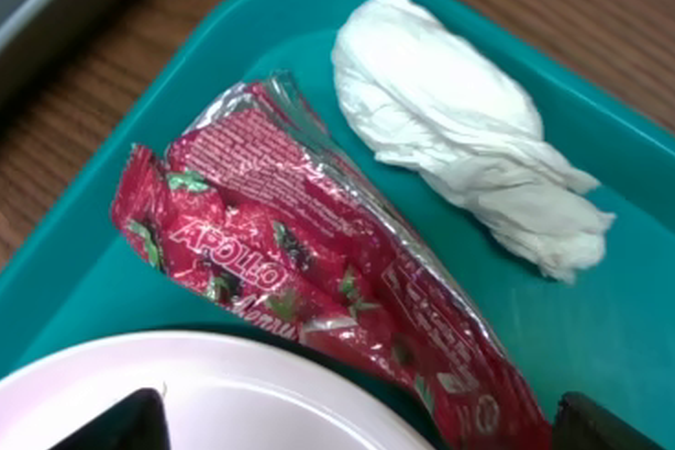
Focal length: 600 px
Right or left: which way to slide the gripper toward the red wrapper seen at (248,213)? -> left
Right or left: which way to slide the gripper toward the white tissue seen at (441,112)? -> right
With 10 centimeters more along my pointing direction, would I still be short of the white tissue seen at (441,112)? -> no
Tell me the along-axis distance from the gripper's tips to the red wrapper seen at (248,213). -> 7.6 centimeters
